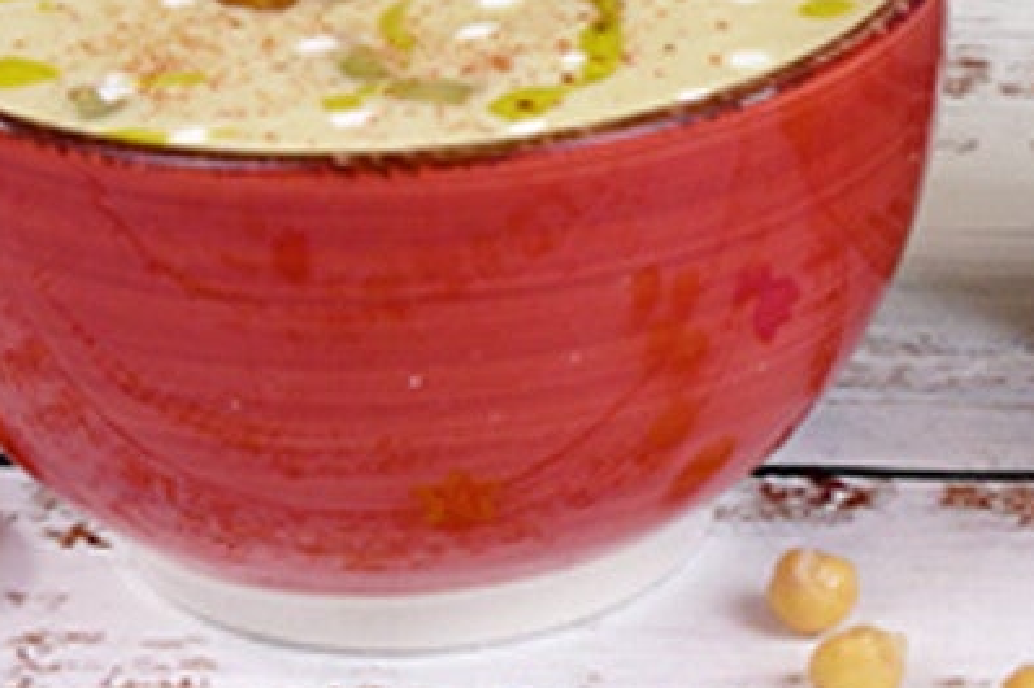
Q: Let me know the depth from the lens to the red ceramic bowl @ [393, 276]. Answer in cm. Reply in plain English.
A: It's roughly 49.9 centimetres from the lens.
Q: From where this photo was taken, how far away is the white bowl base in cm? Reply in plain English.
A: About 54.4 centimetres from the camera.
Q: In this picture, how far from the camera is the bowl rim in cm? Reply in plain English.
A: 49.2 centimetres from the camera.
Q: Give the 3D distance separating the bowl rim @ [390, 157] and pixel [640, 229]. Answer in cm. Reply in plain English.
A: Best guess: 3.2 centimetres.
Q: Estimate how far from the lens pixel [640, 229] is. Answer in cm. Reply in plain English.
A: It's roughly 50.1 centimetres from the lens.
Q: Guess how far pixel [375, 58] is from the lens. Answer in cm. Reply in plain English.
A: That's 54.4 centimetres.
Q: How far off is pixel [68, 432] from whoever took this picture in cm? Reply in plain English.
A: 53.2 centimetres, roughly.
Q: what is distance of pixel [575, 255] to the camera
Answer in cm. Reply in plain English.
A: 50.0 centimetres.
